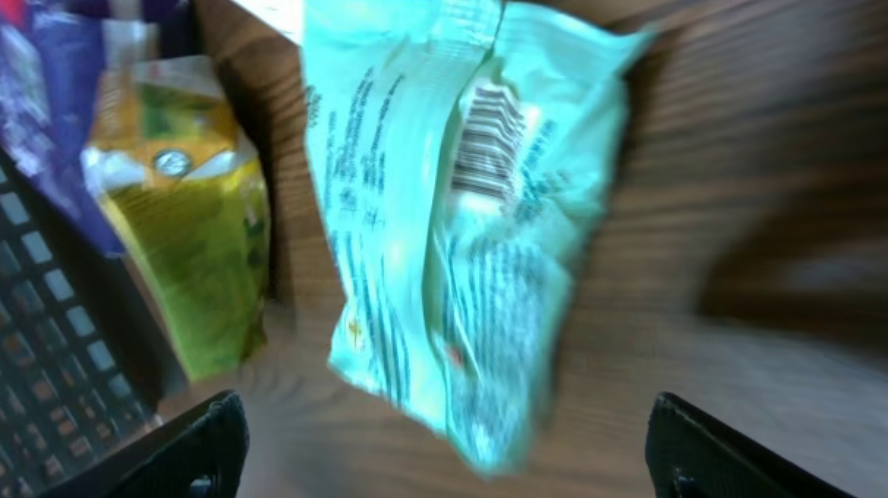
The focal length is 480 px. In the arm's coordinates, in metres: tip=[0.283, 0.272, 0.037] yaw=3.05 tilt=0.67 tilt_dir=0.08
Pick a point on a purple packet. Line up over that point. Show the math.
Purple packet: at (65, 31)
Where the gripper would land: (507, 352)
Error right in the picture ≈ -0.165 m
Error up in the picture ≈ 0.060 m
Picture right, in the arm's axes = (cos(yaw), sin(yaw)) = (cos(3.05), sin(3.05)) = (-0.996, 0.091)
Picture up, in the arm's axes = (-sin(yaw), cos(yaw)) = (-0.091, -0.996)
Move = error right * picture right + error up * picture up = -0.165 * (-0.996, 0.091) + 0.060 * (-0.091, -0.996) = (0.159, -0.075) m
Target = tip + move = (0.283, 0.272) + (0.159, -0.075) = (0.442, 0.197) m
Length of the move = sqrt(0.159^2 + (-0.075)^2) = 0.176 m
Lined up already (within 0.02 m)? 0.176 >= 0.02, so no
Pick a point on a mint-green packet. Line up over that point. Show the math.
Mint-green packet: at (469, 104)
Where the gripper would land: (507, 352)
Error right in the picture ≈ -0.011 m
Error up in the picture ≈ 0.056 m
Picture right, in the arm's axes = (cos(yaw), sin(yaw)) = (cos(3.05), sin(3.05)) = (-0.996, 0.091)
Picture up, in the arm's axes = (-sin(yaw), cos(yaw)) = (-0.091, -0.996)
Move = error right * picture right + error up * picture up = -0.011 * (-0.996, 0.091) + 0.056 * (-0.091, -0.996) = (0.006, -0.057) m
Target = tip + move = (0.283, 0.272) + (0.006, -0.057) = (0.289, 0.215) m
Length of the move = sqrt(0.006^2 + (-0.057)^2) = 0.057 m
Lined up already (within 0.02 m)? 0.057 >= 0.02, so no
